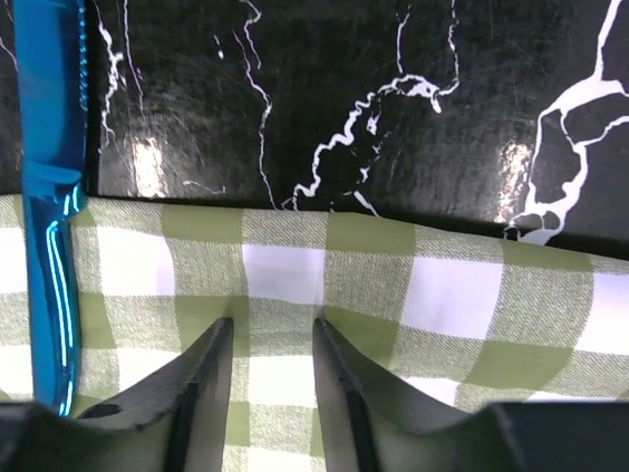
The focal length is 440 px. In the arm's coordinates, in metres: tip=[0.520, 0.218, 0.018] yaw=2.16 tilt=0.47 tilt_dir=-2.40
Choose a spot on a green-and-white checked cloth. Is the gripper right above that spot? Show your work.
Green-and-white checked cloth: pixel (481, 320)
Spot straight below the gripper: (271, 329)
Error right in the image ≈ 0.064 m
Error up in the image ≈ 0.011 m
Image right, in the arm's axes = (cos(yaw), sin(yaw)) = (cos(2.16), sin(2.16)) = (-0.556, 0.831)
Image up, in the arm's axes = (-sin(yaw), cos(yaw)) = (-0.831, -0.556)
Move = error right × image right + error up × image up = 0.064 × (-0.556, 0.831) + 0.011 × (-0.831, -0.556) = (-0.045, 0.047) m
Target = tip + move = (0.520, 0.218) + (-0.045, 0.047) = (0.475, 0.265) m
Distance to move = √((-0.045)² + 0.047²) = 0.065 m
Lined up (within 0.02 m)? 0.065 ≥ 0.02, so no
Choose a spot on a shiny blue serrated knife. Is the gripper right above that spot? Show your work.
Shiny blue serrated knife: pixel (50, 44)
Spot straight below the gripper: (271, 329)
Error right in the image ≈ -0.058 m
Error up in the image ≈ 0.088 m
Image right, in the arm's axes = (cos(yaw), sin(yaw)) = (cos(2.16), sin(2.16)) = (-0.556, 0.831)
Image up, in the arm's axes = (-sin(yaw), cos(yaw)) = (-0.831, -0.556)
Move = error right × image right + error up × image up = -0.058 × (-0.556, 0.831) + 0.088 × (-0.831, -0.556) = (-0.041, -0.097) m
Target = tip + move = (0.520, 0.218) + (-0.041, -0.097) = (0.479, 0.121) m
Distance to move = √((-0.041)² + (-0.097)²) = 0.105 m
Lined up (within 0.02 m)? 0.105 ≥ 0.02, so no
